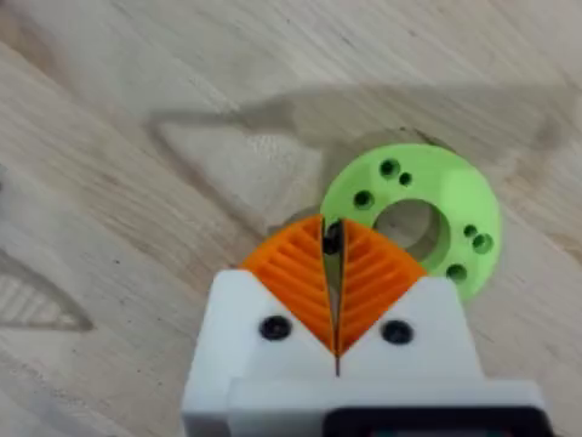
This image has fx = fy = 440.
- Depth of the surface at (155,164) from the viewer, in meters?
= 0.23
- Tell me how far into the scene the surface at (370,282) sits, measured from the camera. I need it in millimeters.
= 161
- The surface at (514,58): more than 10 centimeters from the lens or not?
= Yes
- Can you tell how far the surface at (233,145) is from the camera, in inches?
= 9
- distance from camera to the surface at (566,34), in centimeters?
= 21
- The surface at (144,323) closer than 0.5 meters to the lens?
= Yes
